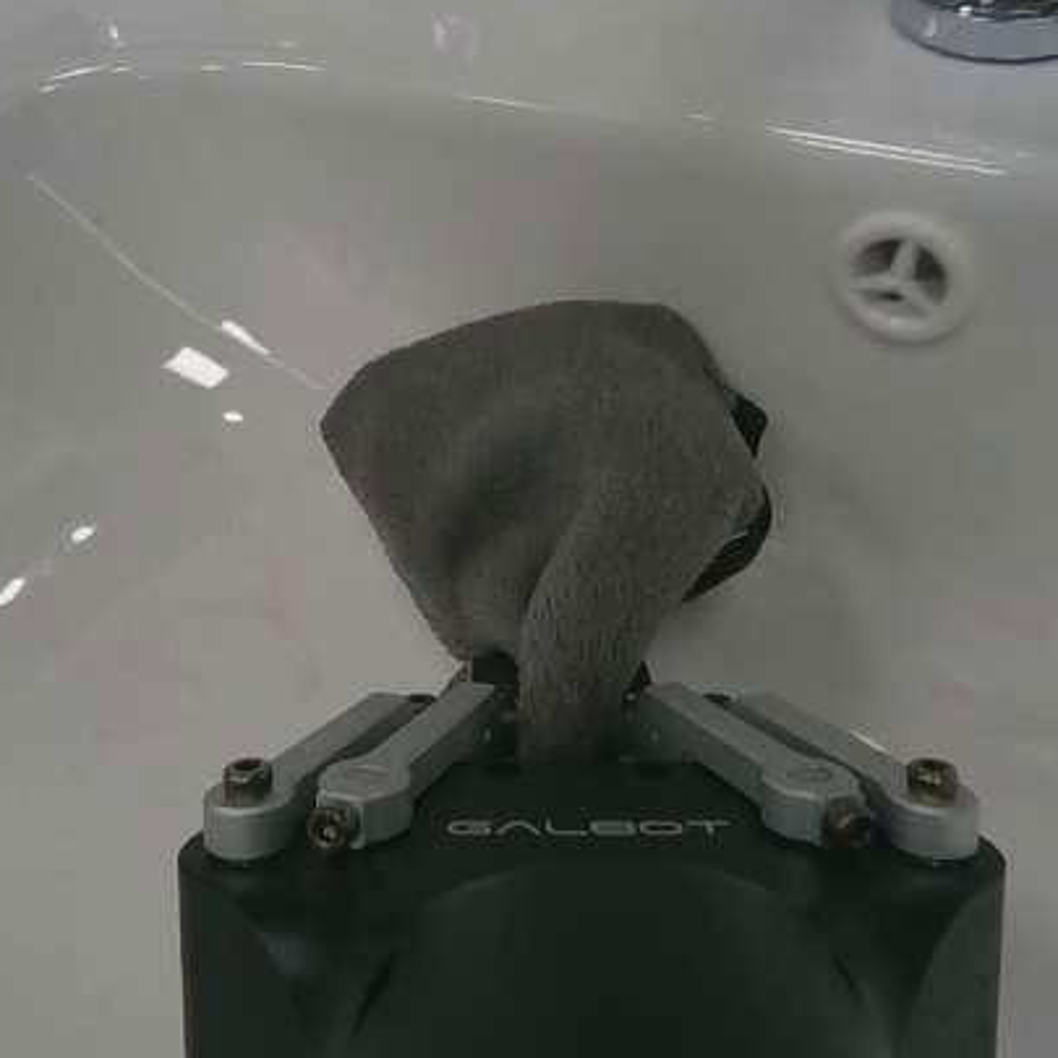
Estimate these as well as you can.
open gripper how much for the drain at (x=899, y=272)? Somewhere near 3 centimetres.
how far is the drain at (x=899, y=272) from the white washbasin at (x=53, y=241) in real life 23 centimetres
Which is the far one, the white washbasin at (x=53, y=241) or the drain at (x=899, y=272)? The white washbasin is farther.
